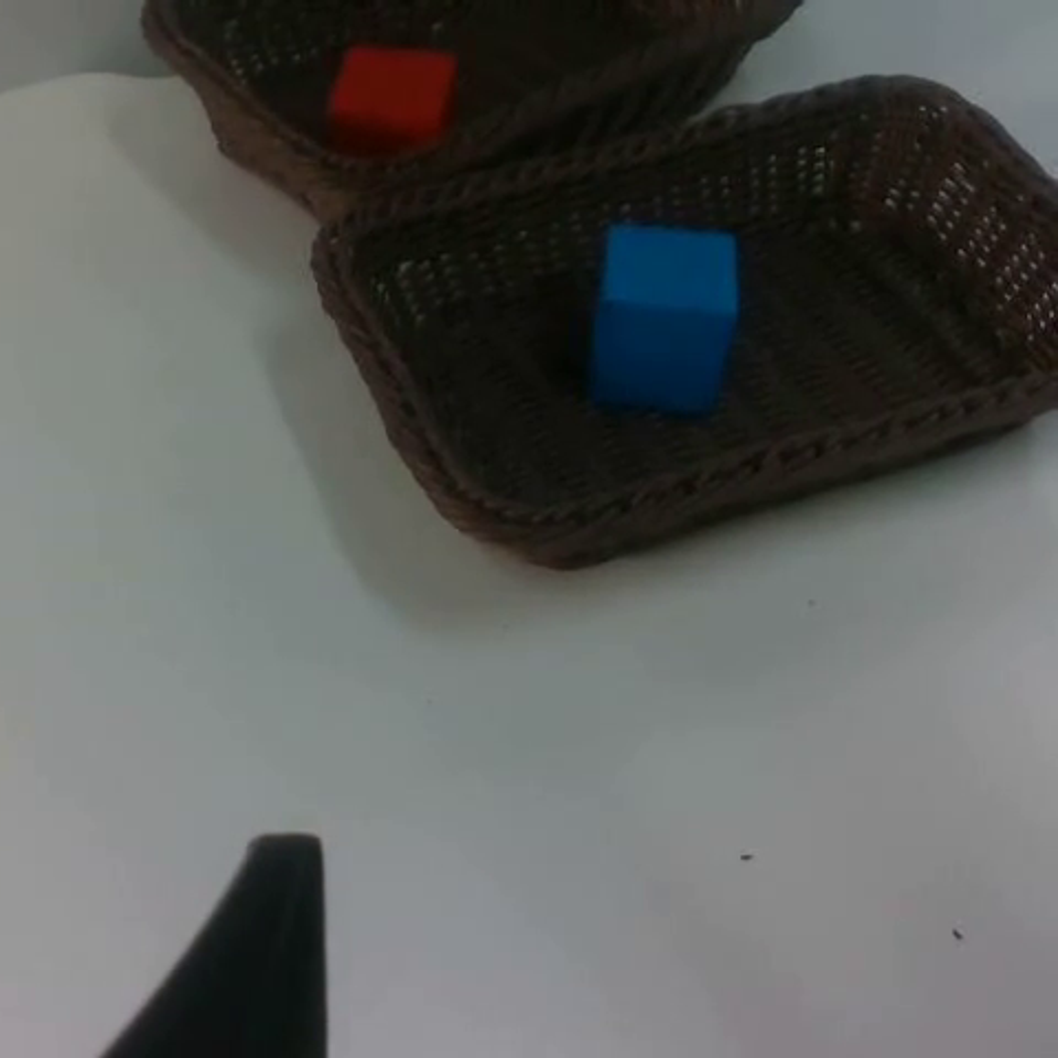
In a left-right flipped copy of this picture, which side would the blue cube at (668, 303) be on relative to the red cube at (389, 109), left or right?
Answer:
left
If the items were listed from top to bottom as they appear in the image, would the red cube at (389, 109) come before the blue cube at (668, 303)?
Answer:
yes
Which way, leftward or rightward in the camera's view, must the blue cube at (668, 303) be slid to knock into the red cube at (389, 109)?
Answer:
leftward
